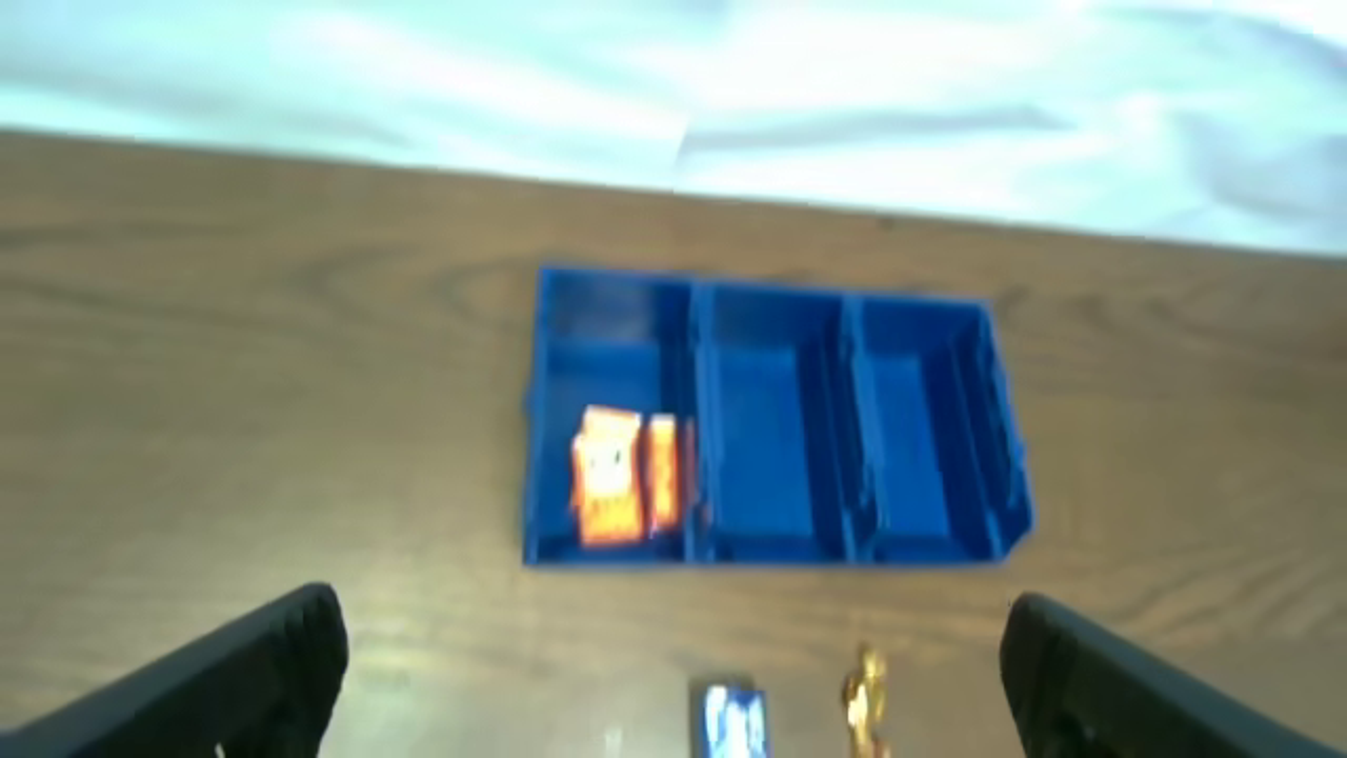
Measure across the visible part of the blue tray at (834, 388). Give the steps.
Actual size ~ 17.4 cm
Edge pixels: (778, 562), (780, 286)
Apparent size = sqrt((780 - 778)**2 + (562 - 286)**2) = 276 px
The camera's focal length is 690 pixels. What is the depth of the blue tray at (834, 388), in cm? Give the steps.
Distance = focal length * actual size / apparent size = 690 * 17.4 / 276 = 43.5 cm
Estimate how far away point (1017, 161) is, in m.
0.501
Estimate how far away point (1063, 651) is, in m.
0.078
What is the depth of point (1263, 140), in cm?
48.6
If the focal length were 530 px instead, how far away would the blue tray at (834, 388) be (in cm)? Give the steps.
Distance = focal length * actual size / apparent size = 530 * 17.4 / 276 = 33.4 cm
